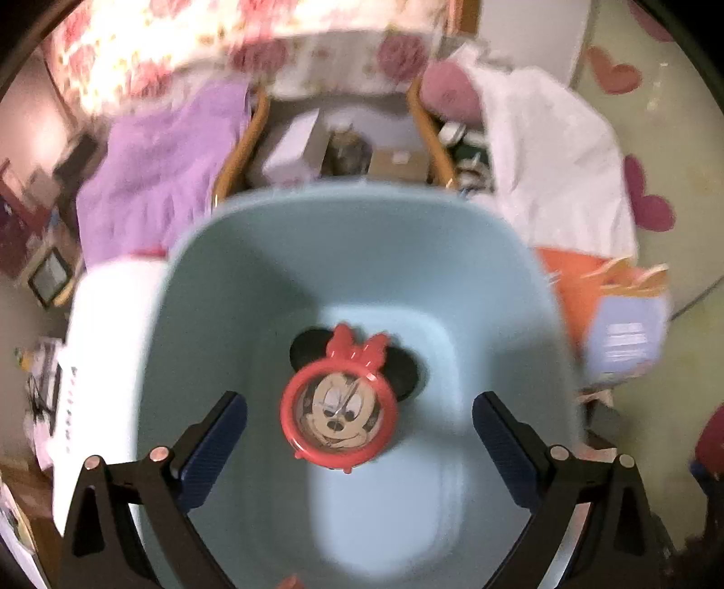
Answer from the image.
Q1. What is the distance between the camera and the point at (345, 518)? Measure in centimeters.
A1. 22.4 cm.

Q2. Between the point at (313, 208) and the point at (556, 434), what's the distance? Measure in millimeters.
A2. Estimated: 238 mm.

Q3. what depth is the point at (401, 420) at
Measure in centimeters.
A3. Estimated at 26.5 cm.

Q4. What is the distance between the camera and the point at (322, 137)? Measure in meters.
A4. 0.652 m, roughly.

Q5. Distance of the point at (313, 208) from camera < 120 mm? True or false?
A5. false

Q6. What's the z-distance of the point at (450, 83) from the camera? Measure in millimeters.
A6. The camera is 419 mm from the point at (450, 83).

